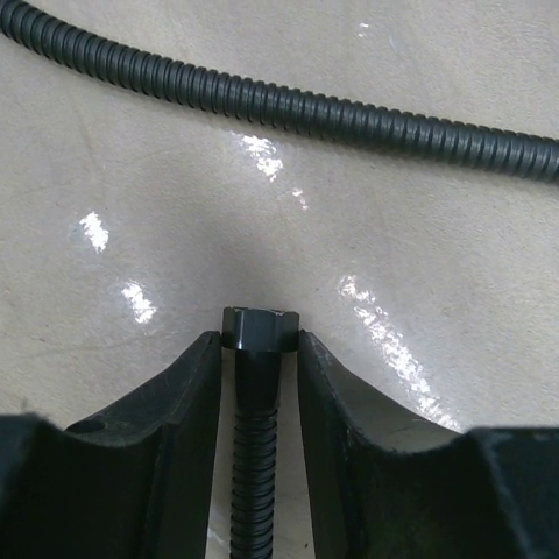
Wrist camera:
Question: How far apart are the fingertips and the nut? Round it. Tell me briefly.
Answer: The gap is 1 cm.

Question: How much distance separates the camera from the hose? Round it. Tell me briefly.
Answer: 14 cm.

